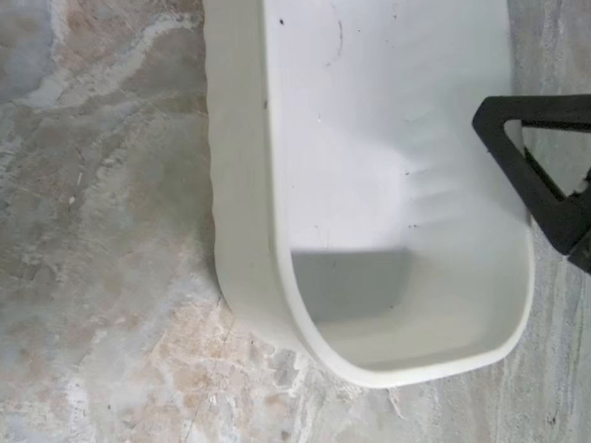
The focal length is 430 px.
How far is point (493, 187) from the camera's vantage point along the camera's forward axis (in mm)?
251

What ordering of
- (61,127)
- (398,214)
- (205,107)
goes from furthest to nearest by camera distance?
1. (398,214)
2. (205,107)
3. (61,127)

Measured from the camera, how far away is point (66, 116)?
160 mm

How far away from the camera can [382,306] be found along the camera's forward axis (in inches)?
9.97

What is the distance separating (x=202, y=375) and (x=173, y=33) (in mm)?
146

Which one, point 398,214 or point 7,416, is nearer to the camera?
point 7,416

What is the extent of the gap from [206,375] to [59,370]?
6.1 centimetres

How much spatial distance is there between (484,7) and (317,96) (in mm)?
108

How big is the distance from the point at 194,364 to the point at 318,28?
18.3cm

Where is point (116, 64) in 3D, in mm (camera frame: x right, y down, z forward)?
(-77, -62, 176)

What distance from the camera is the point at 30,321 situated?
0.461 ft

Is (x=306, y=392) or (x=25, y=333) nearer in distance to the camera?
(x=25, y=333)

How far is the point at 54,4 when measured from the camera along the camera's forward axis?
0.538ft

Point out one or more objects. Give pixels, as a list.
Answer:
- box [238, 128]

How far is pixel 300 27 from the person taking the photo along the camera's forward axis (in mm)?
241

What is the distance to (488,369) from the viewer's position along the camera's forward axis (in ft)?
1.052

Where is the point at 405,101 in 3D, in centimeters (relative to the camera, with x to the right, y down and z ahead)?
(6.5, -6.9, 28.1)

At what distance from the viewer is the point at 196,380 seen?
0.580ft
